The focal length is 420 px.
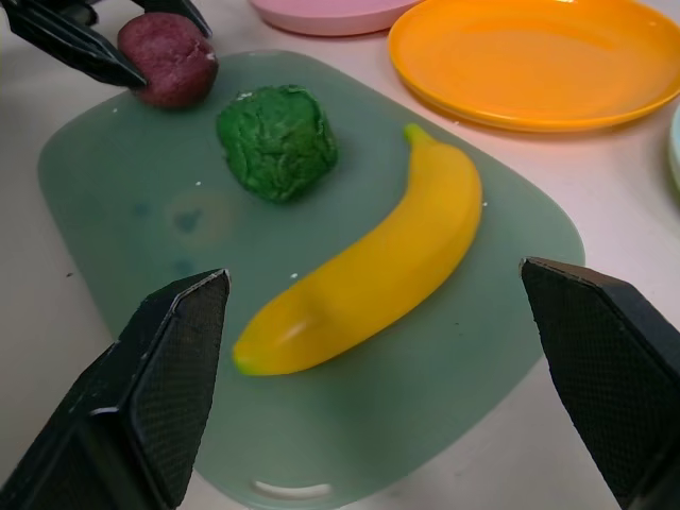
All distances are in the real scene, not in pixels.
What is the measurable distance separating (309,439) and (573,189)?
0.19 metres

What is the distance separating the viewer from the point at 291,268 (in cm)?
19.9

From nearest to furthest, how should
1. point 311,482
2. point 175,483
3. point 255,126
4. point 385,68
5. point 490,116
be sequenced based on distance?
1. point 175,483
2. point 311,482
3. point 255,126
4. point 490,116
5. point 385,68

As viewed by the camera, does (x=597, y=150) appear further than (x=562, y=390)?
Yes

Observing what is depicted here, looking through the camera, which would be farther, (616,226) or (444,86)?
(444,86)

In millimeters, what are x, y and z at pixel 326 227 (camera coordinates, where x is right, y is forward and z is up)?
(-4, 215, 14)

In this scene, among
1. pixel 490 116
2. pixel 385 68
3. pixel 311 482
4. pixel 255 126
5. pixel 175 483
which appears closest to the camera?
pixel 175 483

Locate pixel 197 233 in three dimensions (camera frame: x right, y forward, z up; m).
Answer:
(-0.072, 0.218, 0.011)

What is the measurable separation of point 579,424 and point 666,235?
0.566 feet

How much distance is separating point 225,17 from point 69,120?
0.629 feet

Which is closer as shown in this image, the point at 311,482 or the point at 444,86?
the point at 311,482

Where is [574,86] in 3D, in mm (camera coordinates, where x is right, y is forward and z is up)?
(164, 284, 115)

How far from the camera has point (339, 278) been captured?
0.538 feet

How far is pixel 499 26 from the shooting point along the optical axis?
0.35m

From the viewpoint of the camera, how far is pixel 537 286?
9.3 centimetres

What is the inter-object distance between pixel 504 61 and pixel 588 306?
0.971 feet

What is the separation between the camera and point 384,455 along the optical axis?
0.14 m

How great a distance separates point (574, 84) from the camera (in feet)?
0.94

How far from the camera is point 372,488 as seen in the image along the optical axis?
13.8cm

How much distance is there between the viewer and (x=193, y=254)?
0.21 metres

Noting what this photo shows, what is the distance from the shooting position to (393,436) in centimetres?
14.7

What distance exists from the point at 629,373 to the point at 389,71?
0.982ft

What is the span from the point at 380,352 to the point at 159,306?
0.366 ft
